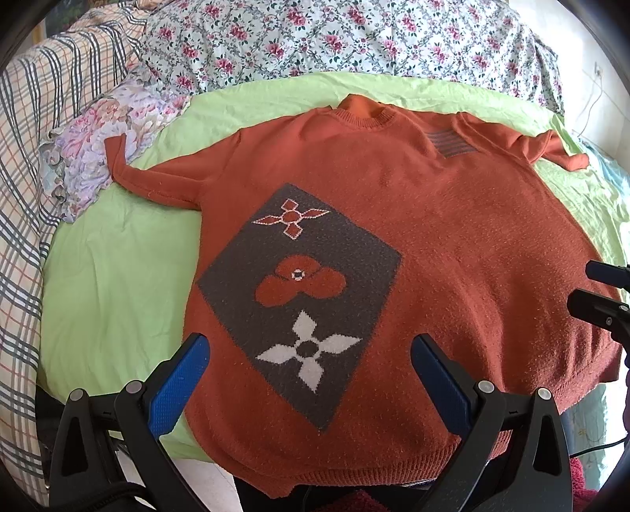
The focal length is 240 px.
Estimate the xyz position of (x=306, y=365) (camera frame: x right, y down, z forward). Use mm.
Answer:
(-2, 69, 158)

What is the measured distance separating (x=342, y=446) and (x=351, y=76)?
673 mm

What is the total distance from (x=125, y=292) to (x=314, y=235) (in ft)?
0.708

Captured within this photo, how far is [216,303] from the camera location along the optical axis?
7.39 inches

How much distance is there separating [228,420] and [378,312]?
0.450 feet

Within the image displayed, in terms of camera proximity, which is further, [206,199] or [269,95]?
[269,95]

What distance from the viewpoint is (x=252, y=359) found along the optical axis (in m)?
0.163

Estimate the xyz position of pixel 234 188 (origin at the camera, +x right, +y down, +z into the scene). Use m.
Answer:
(-0.090, -0.093, 0.272)

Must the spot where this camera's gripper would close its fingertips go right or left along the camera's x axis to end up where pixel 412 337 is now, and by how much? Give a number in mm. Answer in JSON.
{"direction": "right", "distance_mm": 74}

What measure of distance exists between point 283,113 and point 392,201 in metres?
0.320

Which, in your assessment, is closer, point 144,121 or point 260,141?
point 260,141

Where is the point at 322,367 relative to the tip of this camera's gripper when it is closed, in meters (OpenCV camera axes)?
(0.009, 0.035, 0.026)

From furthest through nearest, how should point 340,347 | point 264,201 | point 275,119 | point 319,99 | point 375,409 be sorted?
point 319,99 → point 275,119 → point 264,201 → point 340,347 → point 375,409

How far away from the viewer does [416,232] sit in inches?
8.61

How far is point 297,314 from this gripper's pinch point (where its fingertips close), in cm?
5.0

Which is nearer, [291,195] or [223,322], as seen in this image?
[223,322]

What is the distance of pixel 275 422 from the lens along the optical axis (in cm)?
13.9

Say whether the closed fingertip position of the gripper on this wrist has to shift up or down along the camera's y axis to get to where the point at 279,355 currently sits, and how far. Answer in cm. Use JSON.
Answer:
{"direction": "down", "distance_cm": 2.8}

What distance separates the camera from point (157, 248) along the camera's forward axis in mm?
247

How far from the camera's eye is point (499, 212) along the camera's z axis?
21.8 centimetres

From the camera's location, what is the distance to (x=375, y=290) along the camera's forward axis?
18.5 cm

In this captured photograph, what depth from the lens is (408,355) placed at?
0.502ft

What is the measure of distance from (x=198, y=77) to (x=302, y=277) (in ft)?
2.143

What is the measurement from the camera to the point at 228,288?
195 mm

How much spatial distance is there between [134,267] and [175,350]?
128 millimetres

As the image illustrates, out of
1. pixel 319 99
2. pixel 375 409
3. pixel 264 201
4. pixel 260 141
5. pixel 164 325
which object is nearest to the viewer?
pixel 375 409

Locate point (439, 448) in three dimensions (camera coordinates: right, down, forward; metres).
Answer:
(0.090, 0.128, 0.116)
